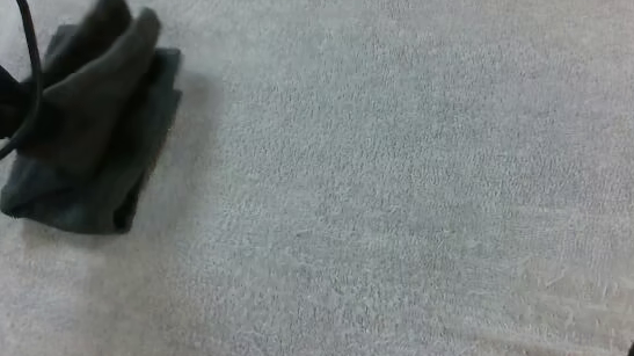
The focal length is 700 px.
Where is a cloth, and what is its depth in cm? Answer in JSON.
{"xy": [75, 179], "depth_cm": 53.5}
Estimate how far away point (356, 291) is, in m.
0.455
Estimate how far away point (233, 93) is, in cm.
54.4
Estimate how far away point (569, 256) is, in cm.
41.1
